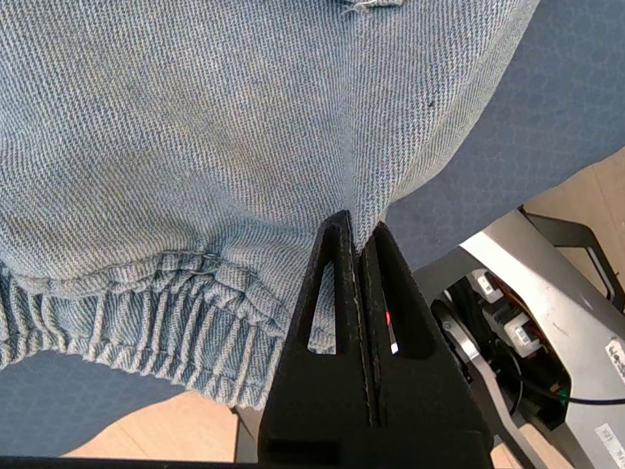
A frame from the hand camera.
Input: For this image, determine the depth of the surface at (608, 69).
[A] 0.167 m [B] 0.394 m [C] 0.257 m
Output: A
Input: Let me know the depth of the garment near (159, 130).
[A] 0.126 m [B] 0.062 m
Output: A
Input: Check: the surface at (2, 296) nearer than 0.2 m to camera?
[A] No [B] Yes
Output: B
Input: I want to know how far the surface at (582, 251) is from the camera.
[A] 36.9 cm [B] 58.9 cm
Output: B
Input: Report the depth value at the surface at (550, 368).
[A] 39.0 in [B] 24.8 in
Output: B
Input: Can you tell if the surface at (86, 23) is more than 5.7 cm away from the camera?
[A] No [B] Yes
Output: B
